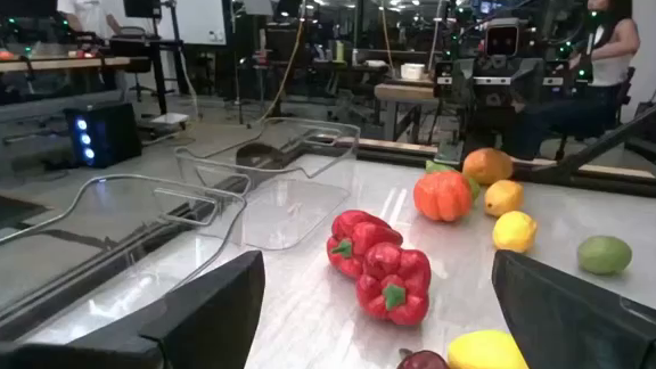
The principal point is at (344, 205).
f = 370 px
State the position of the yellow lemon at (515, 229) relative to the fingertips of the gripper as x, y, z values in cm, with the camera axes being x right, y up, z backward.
(19.4, -1.0, -33.0)
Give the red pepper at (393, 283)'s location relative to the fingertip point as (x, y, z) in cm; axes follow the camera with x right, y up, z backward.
(3.2, -5.0, -21.4)
